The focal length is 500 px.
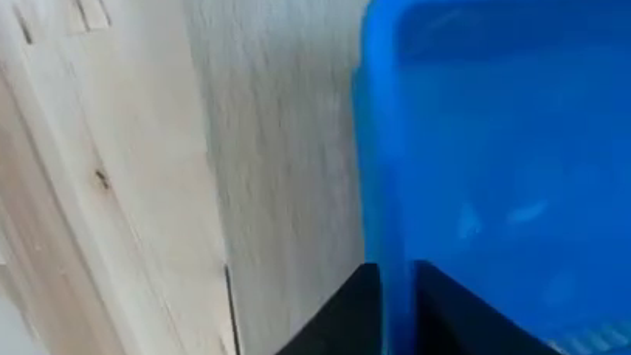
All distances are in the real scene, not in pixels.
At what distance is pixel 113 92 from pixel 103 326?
128 millimetres

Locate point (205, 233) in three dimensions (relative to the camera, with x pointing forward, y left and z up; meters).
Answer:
(0.282, 0.061, -0.031)

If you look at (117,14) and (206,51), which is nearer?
(206,51)

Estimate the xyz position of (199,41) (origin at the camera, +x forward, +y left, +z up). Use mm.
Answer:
(120, 27, 32)

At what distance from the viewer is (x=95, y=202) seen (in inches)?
10.45

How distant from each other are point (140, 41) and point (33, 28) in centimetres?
4.7

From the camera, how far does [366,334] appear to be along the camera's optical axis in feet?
0.23

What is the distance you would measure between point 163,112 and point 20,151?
0.229ft

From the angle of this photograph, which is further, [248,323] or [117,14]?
[117,14]

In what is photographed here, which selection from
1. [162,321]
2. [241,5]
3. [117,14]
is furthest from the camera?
[162,321]

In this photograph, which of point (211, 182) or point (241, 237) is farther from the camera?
point (211, 182)

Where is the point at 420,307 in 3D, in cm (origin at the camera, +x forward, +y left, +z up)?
(9.0, -1.9, -2.4)

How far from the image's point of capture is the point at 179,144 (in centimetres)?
26.9

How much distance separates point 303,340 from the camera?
69mm

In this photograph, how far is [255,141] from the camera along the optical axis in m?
0.13

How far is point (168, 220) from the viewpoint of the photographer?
10.87 inches

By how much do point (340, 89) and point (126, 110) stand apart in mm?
166

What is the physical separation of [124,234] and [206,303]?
0.198ft

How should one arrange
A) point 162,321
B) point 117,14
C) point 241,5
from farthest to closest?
point 162,321
point 117,14
point 241,5

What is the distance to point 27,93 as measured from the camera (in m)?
0.25

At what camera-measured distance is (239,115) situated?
12.5 cm

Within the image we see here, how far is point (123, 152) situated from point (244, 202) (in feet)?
0.52

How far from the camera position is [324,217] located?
13.3cm
